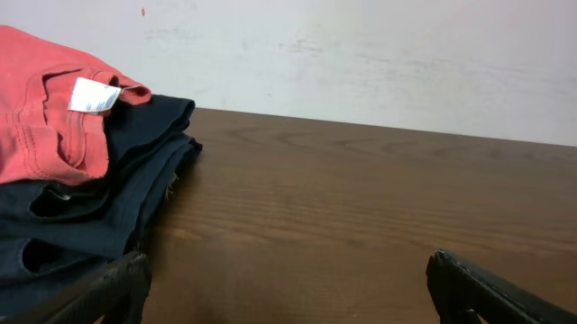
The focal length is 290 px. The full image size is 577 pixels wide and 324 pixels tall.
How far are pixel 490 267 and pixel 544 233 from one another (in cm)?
14.0

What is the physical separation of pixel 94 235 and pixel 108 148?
91mm

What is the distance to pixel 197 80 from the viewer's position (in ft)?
1.817

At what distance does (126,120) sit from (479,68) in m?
0.634

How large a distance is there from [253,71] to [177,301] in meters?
0.423

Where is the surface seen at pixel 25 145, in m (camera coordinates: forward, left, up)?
(0.185, 0.169, 0.011)

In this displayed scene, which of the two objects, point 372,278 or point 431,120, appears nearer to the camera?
point 372,278

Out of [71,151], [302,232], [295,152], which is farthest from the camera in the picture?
[295,152]

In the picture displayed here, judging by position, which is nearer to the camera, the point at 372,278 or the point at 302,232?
the point at 372,278

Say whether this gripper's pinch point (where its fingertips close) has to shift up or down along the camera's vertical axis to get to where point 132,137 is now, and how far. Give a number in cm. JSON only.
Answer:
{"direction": "up", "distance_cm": 5.8}

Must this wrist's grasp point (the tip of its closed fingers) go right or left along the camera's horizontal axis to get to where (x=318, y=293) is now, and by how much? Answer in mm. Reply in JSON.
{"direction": "right", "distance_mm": 27}

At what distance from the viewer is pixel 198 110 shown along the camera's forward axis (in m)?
0.577

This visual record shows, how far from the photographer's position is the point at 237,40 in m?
0.522

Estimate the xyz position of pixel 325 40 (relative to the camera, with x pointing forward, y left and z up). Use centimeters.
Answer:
(53.4, -6.4, 22.4)

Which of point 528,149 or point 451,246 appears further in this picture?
point 528,149

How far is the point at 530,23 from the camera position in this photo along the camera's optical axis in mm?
547

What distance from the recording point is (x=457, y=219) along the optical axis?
0.397 metres

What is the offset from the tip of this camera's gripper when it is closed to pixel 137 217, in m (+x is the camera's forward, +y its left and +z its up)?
(0.122, 0.114, -0.007)

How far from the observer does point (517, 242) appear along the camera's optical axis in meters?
0.372

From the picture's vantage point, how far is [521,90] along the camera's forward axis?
615 millimetres

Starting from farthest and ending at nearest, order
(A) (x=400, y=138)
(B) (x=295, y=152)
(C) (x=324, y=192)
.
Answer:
(A) (x=400, y=138), (B) (x=295, y=152), (C) (x=324, y=192)

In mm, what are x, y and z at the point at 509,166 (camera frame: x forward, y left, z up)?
(560, -423, -6)

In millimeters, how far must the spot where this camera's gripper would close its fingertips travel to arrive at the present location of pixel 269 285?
195

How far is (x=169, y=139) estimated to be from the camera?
0.309 meters

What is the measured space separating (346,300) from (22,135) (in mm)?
281

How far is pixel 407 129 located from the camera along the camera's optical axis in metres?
0.645

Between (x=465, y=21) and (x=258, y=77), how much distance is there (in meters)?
0.399
